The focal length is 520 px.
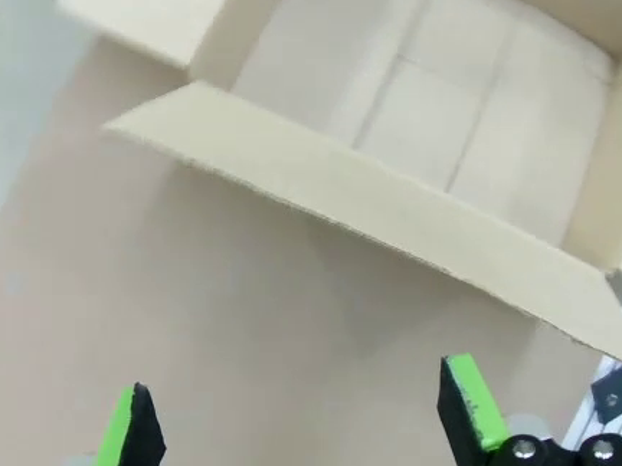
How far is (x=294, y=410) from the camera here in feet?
1.46

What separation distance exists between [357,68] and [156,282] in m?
0.27

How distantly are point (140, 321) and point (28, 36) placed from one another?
134.7cm

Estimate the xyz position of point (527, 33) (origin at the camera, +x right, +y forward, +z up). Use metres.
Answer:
(0.223, 0.470, 0.199)

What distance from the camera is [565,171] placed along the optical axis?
1.514 ft

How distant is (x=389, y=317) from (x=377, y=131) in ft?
0.54

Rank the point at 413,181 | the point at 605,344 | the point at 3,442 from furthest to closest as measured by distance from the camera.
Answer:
1. the point at 3,442
2. the point at 413,181
3. the point at 605,344

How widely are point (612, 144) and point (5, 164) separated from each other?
1487 mm

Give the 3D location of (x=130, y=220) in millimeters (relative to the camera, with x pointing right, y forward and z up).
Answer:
(-164, 453, 11)

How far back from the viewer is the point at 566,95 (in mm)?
467

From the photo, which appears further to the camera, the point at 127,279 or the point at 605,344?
the point at 127,279

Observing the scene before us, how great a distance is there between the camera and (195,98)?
12.90 inches

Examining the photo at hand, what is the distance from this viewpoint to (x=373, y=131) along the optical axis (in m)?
0.46

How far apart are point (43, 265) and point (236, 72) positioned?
257 mm

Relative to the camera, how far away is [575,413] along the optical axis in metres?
0.45

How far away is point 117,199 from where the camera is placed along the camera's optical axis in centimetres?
45.4

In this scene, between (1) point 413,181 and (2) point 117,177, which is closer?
(1) point 413,181

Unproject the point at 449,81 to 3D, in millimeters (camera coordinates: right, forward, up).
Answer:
(133, 466, 142)

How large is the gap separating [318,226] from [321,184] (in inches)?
7.06

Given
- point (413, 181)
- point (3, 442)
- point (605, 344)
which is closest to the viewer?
point (605, 344)

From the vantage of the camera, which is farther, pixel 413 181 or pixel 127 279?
pixel 127 279

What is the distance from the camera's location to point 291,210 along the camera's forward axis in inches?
17.99

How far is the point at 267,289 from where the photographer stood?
1.483 feet
